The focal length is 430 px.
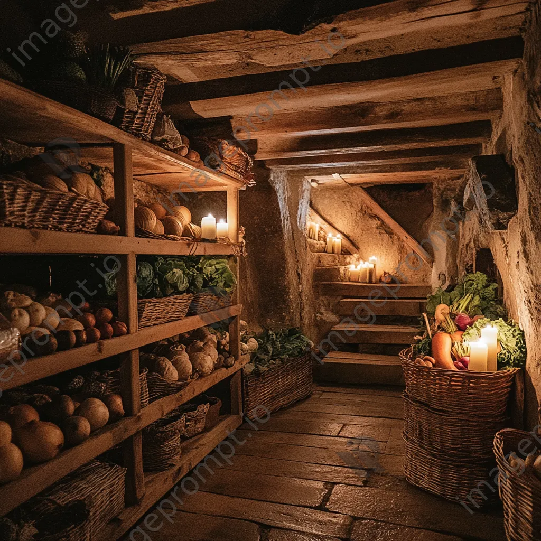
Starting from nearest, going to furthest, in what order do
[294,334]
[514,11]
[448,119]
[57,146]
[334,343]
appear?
[514,11], [57,146], [448,119], [294,334], [334,343]

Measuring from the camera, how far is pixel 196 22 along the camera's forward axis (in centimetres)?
214

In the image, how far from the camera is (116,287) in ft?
8.02

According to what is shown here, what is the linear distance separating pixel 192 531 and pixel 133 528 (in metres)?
0.33

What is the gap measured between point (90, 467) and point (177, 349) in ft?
3.19

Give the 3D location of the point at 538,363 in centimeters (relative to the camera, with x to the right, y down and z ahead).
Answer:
(145, 50, 233)

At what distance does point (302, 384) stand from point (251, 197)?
6.79 feet

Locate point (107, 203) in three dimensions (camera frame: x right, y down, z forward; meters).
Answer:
(-0.97, -0.40, 2.57)

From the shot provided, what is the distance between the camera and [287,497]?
266 centimetres

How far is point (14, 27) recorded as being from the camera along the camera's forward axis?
2.11 meters

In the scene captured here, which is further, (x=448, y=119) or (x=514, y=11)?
(x=448, y=119)

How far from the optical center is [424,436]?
2.68 meters

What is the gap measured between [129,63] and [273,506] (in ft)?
8.57

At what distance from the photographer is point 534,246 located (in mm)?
2295

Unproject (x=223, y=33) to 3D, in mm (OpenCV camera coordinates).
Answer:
(-233, -1166, 2123)

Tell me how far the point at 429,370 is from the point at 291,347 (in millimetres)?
1969

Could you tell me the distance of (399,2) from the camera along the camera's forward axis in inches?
73.6

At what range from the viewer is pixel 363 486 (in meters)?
2.79

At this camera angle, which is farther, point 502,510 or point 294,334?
point 294,334

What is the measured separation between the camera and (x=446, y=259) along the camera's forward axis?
226 inches

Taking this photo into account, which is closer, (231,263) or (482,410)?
(482,410)

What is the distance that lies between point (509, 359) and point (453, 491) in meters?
0.85

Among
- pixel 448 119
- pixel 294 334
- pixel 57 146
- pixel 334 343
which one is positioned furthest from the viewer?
pixel 334 343
